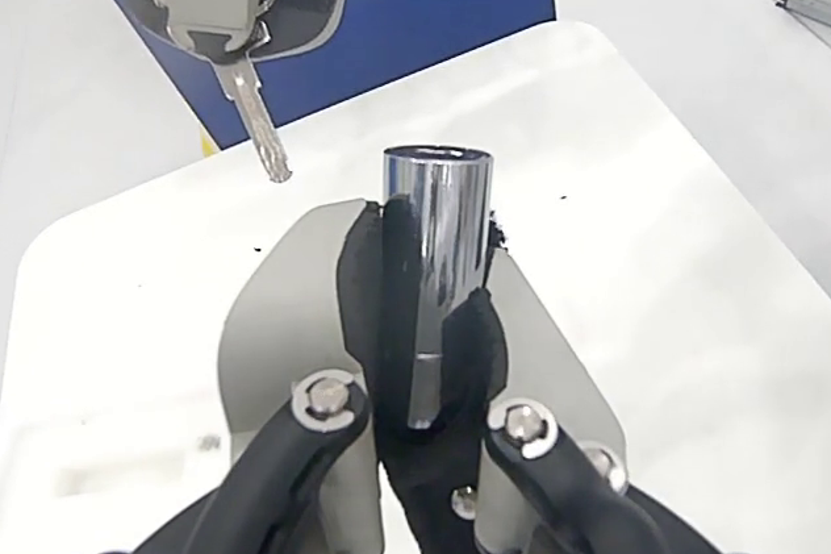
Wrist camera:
Next: overall length of the cylinder seen at (433, 186). Report lengths in inches.
=> 2.0 inches
What would you say the width of the cylinder seen at (433, 186) is, in inches?
=> 0.7 inches
The cylinder seen at (433, 186) and the key seen at (239, 80): which is further from the camera?
=> The key
